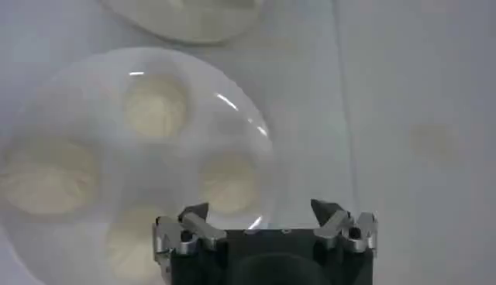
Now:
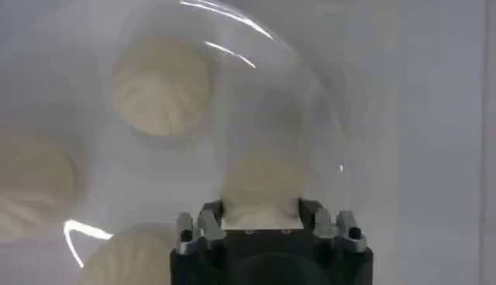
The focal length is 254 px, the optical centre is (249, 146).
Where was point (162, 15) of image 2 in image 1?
[154, 64]
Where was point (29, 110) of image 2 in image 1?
[61, 125]
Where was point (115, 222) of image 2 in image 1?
[125, 202]
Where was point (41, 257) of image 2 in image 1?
[69, 232]
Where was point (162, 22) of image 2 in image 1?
[154, 69]
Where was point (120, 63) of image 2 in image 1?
[127, 94]
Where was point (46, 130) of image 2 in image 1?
[73, 139]
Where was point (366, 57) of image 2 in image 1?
[277, 91]
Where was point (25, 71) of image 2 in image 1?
[61, 99]
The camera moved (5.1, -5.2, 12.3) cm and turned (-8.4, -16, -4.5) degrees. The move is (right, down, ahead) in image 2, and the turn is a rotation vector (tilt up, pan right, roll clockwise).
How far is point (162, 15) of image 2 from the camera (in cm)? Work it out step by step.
Match in image 1: (154, 64)
Lens distortion: small
Without the rotation = (154, 64) rotated by (8.4, 16, 4.5) degrees = (234, 22)
Disparity in x = 234 - 162 = 72 px
Pixels from centre = 234 - 249 = -15 px
Depth = (focal length · move right - pixels from centre · move ahead) / disparity = (254 · 5.1 - (-15) · 12.3) / 72 = (1295.4 - (-184.5)) / 72 = 1479.9 / 72 = 20.6 cm
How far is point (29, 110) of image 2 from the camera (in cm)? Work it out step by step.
Match in image 1: (61, 125)
Lens distortion: small
Without the rotation = (61, 125) rotated by (8.4, 16, 4.5) degrees = (154, 82)
Disparity in x = 154 - 29 = 125 px
Pixels from centre = 154 - 249 = -95 px
Depth = (focal length · move right - pixels from centre · move ahead) / disparity = (254 · 5.1 - (-95) · 12.3) / 125 = (1295.4 - (-1168.5)) / 125 = 2463.9 / 125 = 19.7 cm
